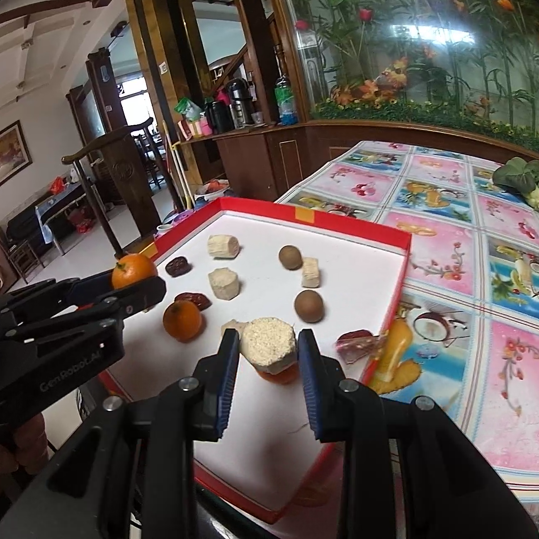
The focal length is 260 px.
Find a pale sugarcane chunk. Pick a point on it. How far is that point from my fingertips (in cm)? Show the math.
Where the fingertips would meet: pixel (268, 343), depth: about 12.9 cm
Pale sugarcane chunk: pixel (268, 344), depth: about 11.4 cm
Forward = object depth - fingertip depth = 11.4 - 12.9 = -1.5 cm
Right of the fingertips: about 0.0 cm
Down from the fingertips: about -0.4 cm
Total distance = sqrt(forward^2 + right^2 + down^2) = sqrt((-1.5)^2 + 0.0^2 + (-0.4)^2) = 1.6 cm
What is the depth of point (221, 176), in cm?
206.1
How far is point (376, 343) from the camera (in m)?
0.142
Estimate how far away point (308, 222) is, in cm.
28.8
